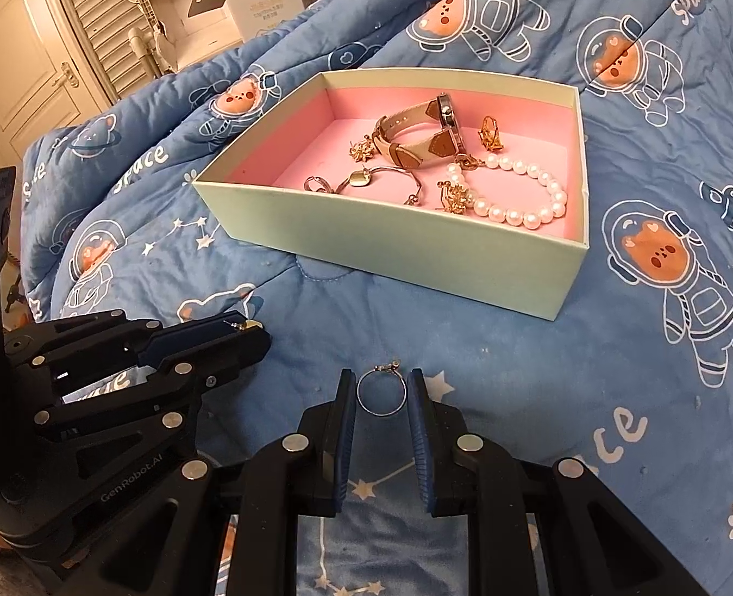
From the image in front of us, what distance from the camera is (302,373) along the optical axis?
14.3 cm

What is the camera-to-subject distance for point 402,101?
0.733 feet

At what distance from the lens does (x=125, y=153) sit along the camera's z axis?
245 mm

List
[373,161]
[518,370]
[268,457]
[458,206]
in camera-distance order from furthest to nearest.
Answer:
1. [373,161]
2. [458,206]
3. [518,370]
4. [268,457]

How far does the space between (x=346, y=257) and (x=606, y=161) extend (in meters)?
0.187

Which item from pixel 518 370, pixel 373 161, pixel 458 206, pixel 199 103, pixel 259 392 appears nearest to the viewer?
pixel 518 370

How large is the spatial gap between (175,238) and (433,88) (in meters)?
0.216

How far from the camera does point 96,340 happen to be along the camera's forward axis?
0.366ft

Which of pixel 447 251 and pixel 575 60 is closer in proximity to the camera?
pixel 447 251

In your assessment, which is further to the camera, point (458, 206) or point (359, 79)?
point (359, 79)

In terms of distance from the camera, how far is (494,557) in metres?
0.044

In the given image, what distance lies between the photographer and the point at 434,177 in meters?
0.194

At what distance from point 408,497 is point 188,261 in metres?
0.191

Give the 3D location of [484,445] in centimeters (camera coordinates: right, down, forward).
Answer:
(3.0, 3.8, 7.7)

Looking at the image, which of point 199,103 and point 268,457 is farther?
point 199,103

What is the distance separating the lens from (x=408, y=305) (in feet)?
0.492

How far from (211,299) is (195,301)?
1.2 centimetres

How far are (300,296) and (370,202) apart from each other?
7.0 centimetres

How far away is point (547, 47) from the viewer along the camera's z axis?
0.567 feet

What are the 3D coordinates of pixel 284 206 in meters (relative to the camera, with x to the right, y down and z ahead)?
(-0.038, -0.042, 0.147)

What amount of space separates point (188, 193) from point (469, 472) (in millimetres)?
273

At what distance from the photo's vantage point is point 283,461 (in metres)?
0.073

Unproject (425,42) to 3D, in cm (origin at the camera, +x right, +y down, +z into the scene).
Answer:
(4.5, -20.4, 20.7)
